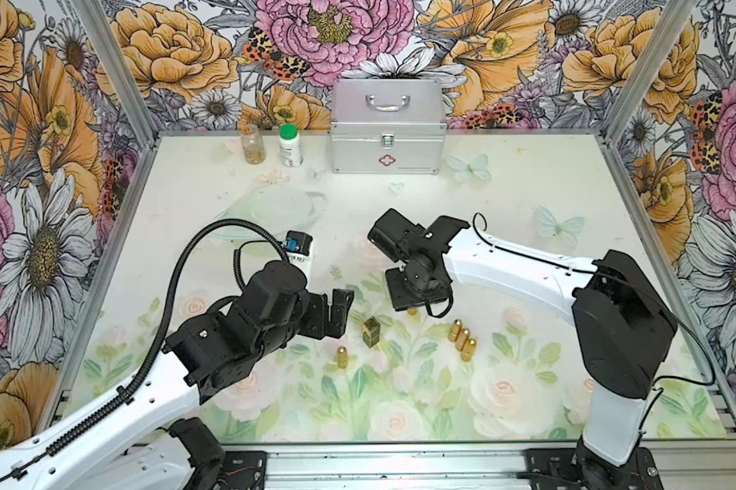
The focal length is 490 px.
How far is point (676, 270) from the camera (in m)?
1.038
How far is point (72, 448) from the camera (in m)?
0.445
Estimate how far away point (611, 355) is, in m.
0.483
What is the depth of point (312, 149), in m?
1.222
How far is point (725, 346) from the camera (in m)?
0.903
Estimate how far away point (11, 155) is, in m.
0.789
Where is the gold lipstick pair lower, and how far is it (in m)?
(466, 347), 0.847 m
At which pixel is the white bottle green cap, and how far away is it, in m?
(289, 141), 1.119 m
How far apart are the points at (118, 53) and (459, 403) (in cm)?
100.0
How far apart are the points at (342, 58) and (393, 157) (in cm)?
25.4
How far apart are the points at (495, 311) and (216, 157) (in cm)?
73.2
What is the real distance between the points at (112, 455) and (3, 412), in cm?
44.3
